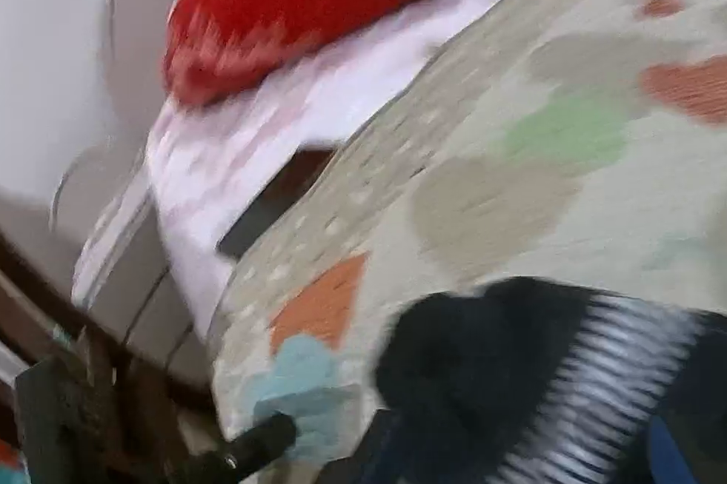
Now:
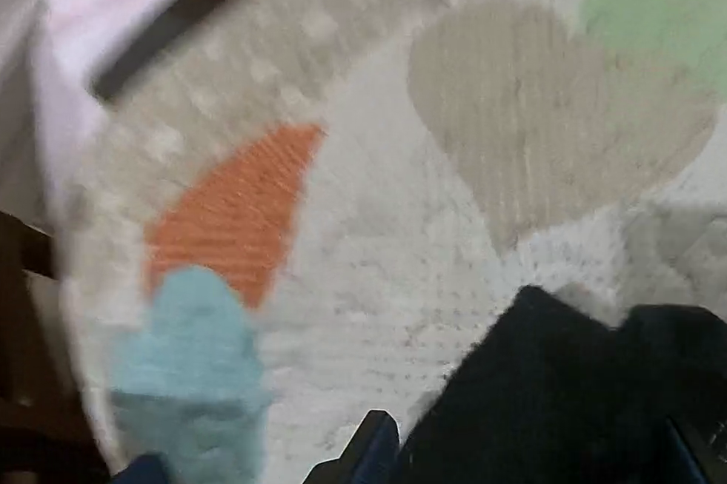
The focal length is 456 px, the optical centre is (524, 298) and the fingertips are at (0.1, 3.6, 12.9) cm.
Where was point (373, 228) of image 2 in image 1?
[397, 296]
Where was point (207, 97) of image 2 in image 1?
[300, 245]
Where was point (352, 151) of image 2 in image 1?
[385, 259]
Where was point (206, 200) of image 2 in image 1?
[306, 301]
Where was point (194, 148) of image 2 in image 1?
[295, 274]
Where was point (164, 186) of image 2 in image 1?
[280, 298]
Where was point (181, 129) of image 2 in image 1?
[285, 265]
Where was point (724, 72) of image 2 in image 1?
[589, 153]
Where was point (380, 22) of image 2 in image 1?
[392, 187]
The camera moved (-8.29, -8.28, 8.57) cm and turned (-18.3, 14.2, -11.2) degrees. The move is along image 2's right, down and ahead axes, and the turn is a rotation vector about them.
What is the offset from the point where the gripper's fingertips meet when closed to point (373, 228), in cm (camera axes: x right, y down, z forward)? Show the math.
In image 1: (397, 296)
Lens distortion: small
With the camera's turn undone = (397, 296) rotated by (18.3, -14.2, 11.2) degrees = (268, 93)
Parallax in y = 93 - 228 = -135 px
Pixels from centre = 93 - 298 = -205 px
Depth = (focal length * move down - pixels from centre * move ahead) / parallax = (456 * (-8.28) - (-205) * 8.57) / (-135) = (-3775.68 - (-1756.85)) / (-135) = -2018.83 / (-135) = 15.0 cm
Right of the camera: about -5.2 cm
Down from the camera: about -2.4 cm
Offset = (right, down, depth) - fingertips = (-5.2, -2.4, 15.0) - (0.1, 3.6, 12.9) = (-5.3, -6.0, 2.1) cm
Is that point where the fingertips would close? no
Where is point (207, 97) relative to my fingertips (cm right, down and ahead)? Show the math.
In image 1: (300, 245)
Lens distortion: too large to triangulate
Estimated depth: about 16.1 cm
Right of the camera: about -15.0 cm
Down from the camera: about -9.5 cm
Offset = (right, down, depth) - fingertips = (-15.0, -9.5, 16.1) - (0.1, 3.6, 12.9) = (-15.1, -13.1, 3.2) cm
Is that point where the fingertips would close? no
